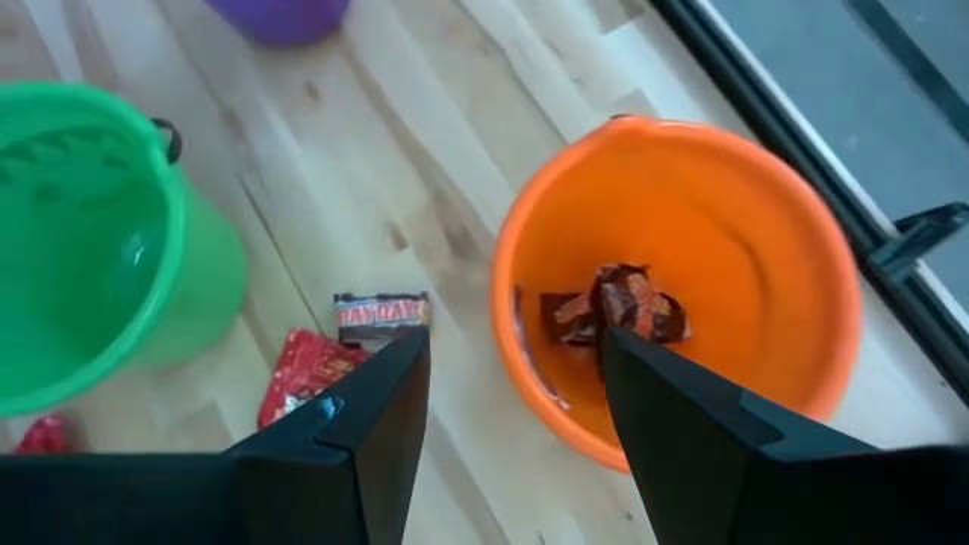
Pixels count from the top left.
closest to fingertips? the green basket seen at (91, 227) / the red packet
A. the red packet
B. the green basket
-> A.
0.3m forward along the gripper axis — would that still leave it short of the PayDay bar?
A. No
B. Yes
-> A.
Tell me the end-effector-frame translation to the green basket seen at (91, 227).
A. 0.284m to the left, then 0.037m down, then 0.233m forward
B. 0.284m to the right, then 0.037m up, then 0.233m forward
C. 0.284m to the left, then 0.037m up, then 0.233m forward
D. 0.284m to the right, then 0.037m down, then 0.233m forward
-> A.
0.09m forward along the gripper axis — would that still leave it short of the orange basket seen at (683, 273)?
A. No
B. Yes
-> B.
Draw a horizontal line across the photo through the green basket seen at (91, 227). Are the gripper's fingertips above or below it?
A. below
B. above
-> A.
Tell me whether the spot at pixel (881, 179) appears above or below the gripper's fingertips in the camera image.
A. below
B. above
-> B.
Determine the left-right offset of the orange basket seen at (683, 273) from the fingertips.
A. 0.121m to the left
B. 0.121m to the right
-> B.
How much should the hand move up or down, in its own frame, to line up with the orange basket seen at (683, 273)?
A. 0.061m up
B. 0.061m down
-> B.
